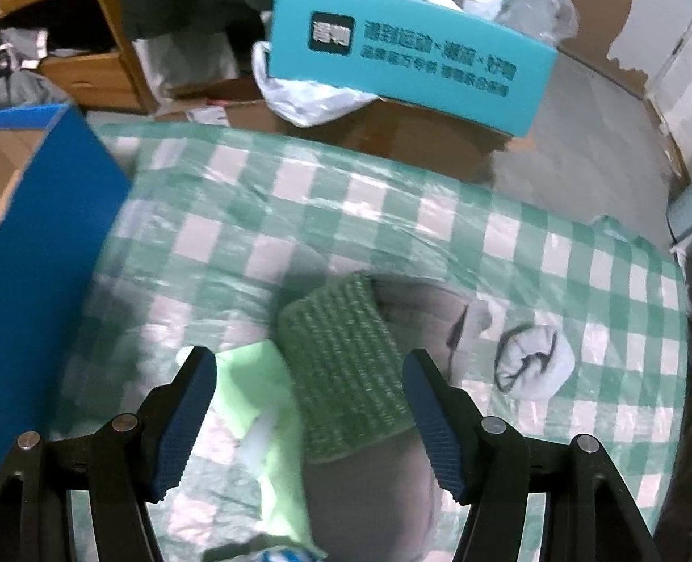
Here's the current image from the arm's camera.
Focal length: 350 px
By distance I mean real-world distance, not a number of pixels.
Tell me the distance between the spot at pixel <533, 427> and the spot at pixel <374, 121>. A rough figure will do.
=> 409mm.
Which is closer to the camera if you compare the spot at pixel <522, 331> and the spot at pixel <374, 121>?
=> The spot at pixel <522, 331>.
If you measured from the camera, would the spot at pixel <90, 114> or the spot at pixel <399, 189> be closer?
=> The spot at pixel <399, 189>.
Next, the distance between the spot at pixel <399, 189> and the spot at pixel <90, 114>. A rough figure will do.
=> 969mm.
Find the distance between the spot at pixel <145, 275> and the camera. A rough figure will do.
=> 236mm.
